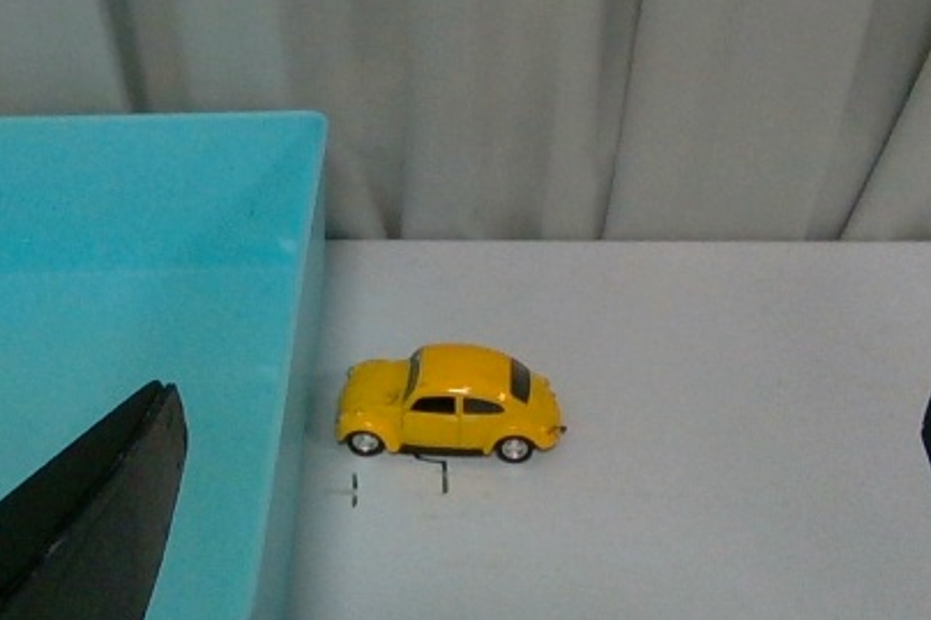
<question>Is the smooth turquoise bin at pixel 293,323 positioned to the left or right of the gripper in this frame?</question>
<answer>Left, as far as I can tell.</answer>
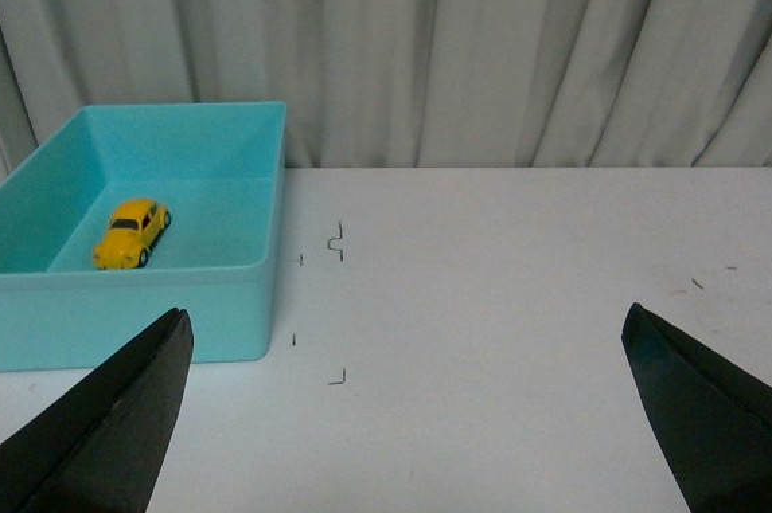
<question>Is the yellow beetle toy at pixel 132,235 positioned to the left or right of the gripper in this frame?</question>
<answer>Left, as far as I can tell.</answer>
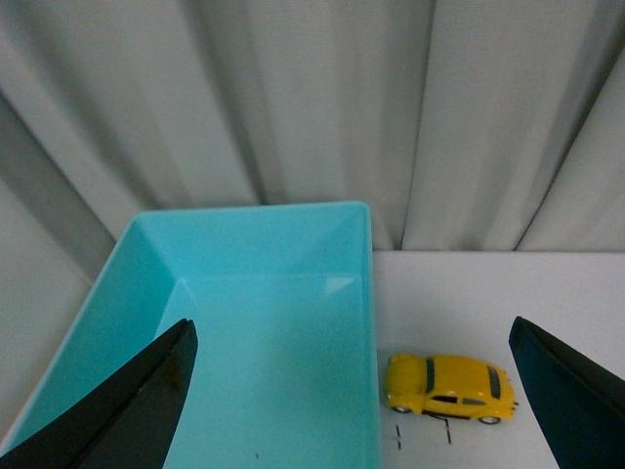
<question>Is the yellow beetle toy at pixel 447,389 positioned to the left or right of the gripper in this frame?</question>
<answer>Right, as far as I can tell.</answer>
